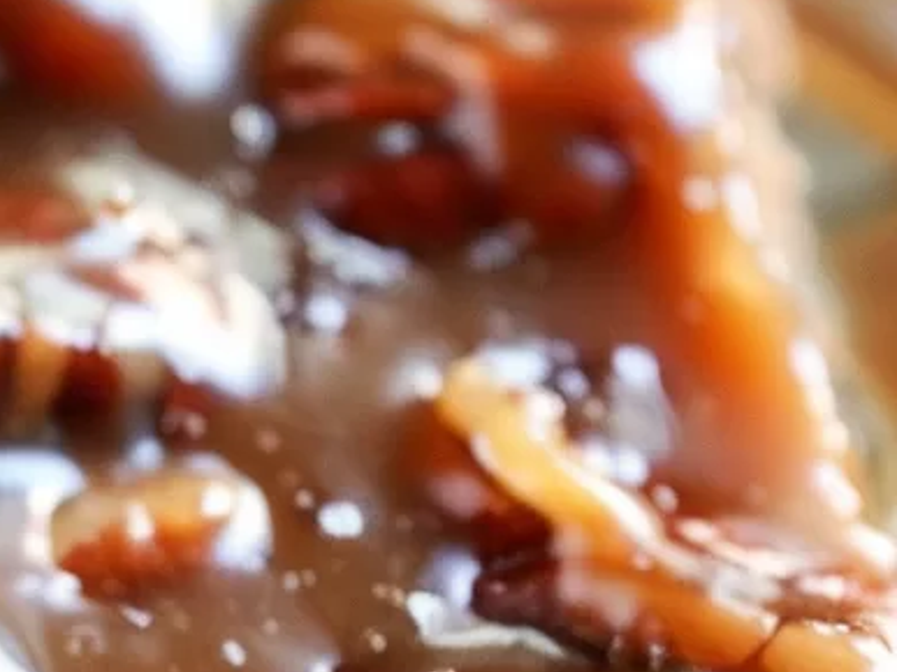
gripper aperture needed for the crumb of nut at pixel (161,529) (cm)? 0.6 cm
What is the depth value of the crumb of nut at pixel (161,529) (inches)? 9.6 in
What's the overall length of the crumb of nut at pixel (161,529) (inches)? 0.4 in
